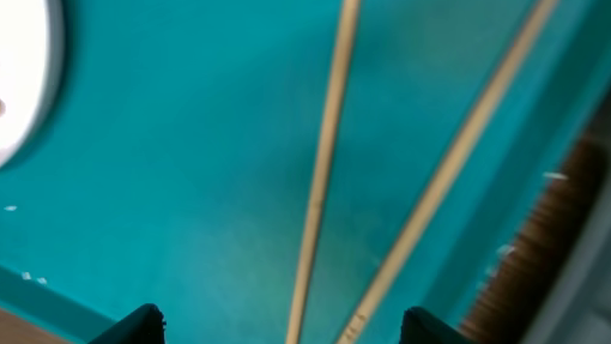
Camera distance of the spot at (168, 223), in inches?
It's about 8.1 inches away.

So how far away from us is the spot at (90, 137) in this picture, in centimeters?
The depth is 20.0 centimeters.

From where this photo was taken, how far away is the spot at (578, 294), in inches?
Maybe 5.8 inches.

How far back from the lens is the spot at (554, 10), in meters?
About 0.154 meters from the camera.

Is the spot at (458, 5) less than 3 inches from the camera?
No.

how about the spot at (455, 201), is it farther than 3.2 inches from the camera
Yes.

